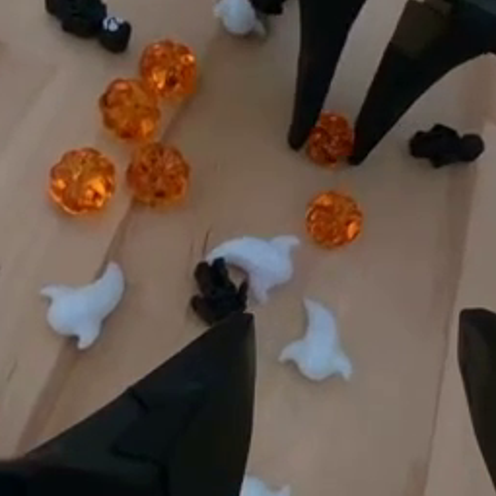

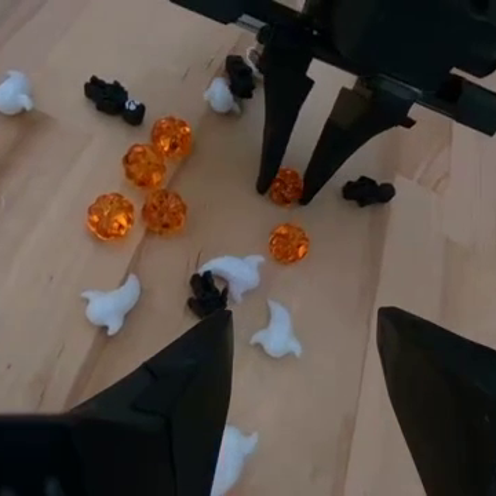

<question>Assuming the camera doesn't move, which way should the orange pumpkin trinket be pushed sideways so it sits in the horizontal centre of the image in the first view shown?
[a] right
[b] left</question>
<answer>[a] right</answer>
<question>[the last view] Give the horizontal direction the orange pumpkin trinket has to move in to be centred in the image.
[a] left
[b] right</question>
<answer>[b] right</answer>
